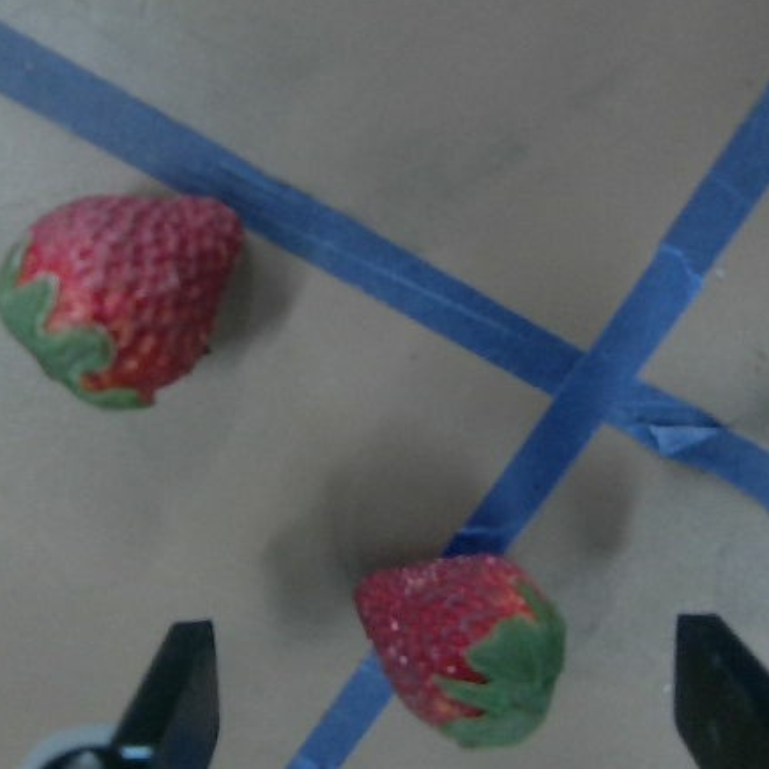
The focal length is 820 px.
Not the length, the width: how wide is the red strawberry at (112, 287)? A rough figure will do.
3cm
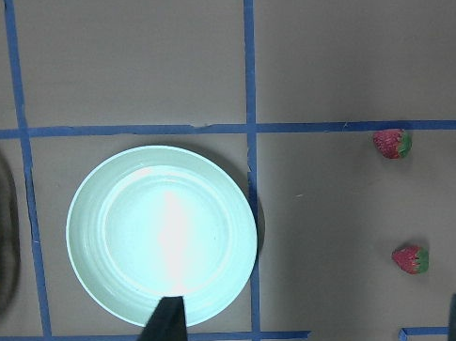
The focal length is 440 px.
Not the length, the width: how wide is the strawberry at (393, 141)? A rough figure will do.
4cm
